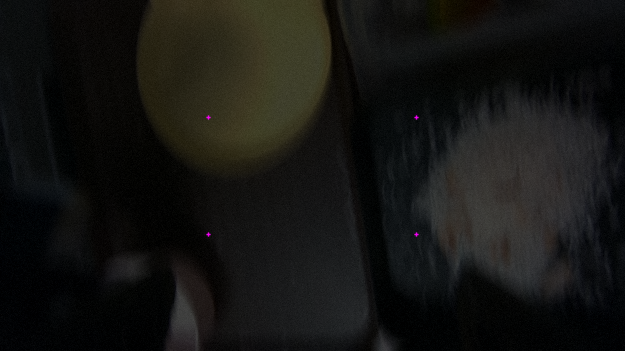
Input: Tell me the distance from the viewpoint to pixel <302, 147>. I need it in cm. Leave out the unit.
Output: 28.0
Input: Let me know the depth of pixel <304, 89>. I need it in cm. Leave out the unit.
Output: 27.1
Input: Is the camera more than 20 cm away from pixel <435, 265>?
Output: yes
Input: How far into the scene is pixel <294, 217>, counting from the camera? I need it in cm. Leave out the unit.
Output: 28.9
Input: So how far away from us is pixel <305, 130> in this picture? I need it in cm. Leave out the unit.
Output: 27.7
